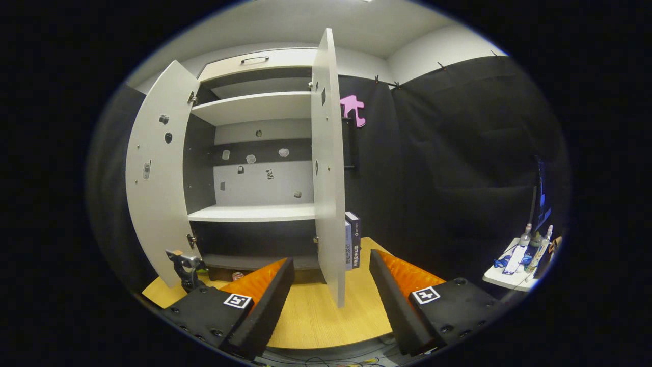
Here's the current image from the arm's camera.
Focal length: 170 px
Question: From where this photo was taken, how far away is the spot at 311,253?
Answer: 24.3 inches

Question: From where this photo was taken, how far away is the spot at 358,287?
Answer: 20.4 inches

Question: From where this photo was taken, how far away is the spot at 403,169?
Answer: 42.5 inches

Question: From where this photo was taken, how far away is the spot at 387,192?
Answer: 41.7 inches

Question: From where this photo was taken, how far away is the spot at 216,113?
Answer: 18.8 inches

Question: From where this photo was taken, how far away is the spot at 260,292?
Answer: 3.2 inches

